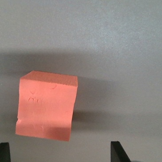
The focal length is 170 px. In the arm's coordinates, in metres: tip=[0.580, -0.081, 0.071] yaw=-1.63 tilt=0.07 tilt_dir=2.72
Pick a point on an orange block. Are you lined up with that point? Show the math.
Orange block: at (46, 106)
Going straight down, the gripper lands at: (62, 134)
Gap right in the image ~ -0.017 m
Gap up in the image ~ 0.032 m
Image right, in the arm's axes = (cos(yaw), sin(yaw)) = (cos(-1.63), sin(-1.63)) = (-0.059, -0.998)
Image up, in the arm's axes = (-sin(yaw), cos(yaw)) = (0.998, -0.059)
Move = gap right * image right + gap up * image up = -0.017 * (-0.059, -0.998) + 0.032 * (0.998, -0.059) = (0.033, 0.015) m
New position = tip + move = (0.580, -0.081) + (0.033, 0.015) = (0.613, -0.066) m
Length of the move = sqrt(0.033**2 + 0.015**2) = 0.036 m
Lined up (within 0.02 m)? 0.036 >= 0.02, so no
